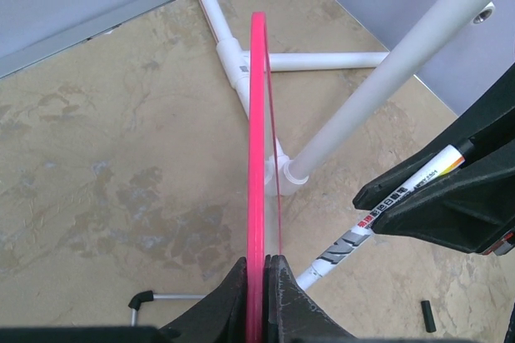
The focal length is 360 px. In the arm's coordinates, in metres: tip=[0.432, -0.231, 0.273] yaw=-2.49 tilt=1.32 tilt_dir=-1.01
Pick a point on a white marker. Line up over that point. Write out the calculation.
White marker: at (448, 160)
Spot straight below the gripper: (187, 331)
Offset right in the picture ≈ 0.084 m
Offset up in the picture ≈ 0.051 m
Picture right, in the arm's axes = (cos(yaw), sin(yaw)) = (cos(-2.49), sin(-2.49)) = (-0.795, -0.606)
Picture up, in the arm's axes = (-sin(yaw), cos(yaw)) = (0.606, -0.795)
Move = offset right * picture right + offset up * picture up = 0.084 * (-0.795, -0.606) + 0.051 * (0.606, -0.795) = (-0.036, -0.091) m
New position = tip + move = (0.432, -0.231) + (-0.036, -0.091) = (0.396, -0.322) m
Distance to move = sqrt((-0.036)^2 + (-0.091)^2) = 0.098 m
Lined up before the move (within 0.02 m)? 0.098 >= 0.02, so no
